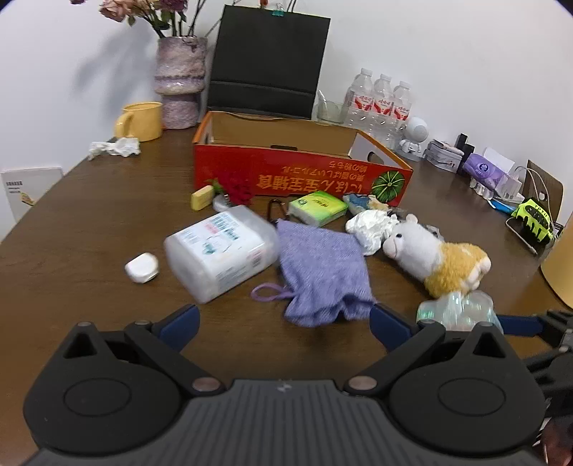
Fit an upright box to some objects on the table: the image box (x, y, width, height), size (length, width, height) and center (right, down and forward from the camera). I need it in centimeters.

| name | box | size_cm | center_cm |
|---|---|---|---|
| white bottle cap | [125, 252, 34, 31] | [2.9, 2.6, 1.5] | [-13.0, 3.5, 21.8] |

